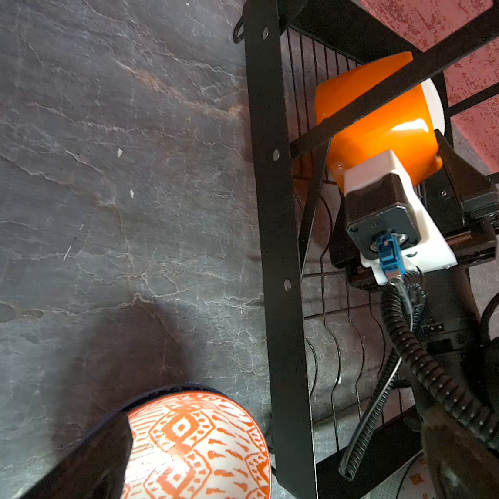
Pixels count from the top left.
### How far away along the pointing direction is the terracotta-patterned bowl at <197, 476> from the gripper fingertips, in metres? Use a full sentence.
In the gripper's forward direction, the gap from the tips to the terracotta-patterned bowl at <197, 476> measures 0.056 m.

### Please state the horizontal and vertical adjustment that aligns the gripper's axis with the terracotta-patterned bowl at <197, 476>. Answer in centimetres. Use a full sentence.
To center the terracotta-patterned bowl at <197, 476> on the tool axis, the gripper moves 5.2 cm left and 12.5 cm down.

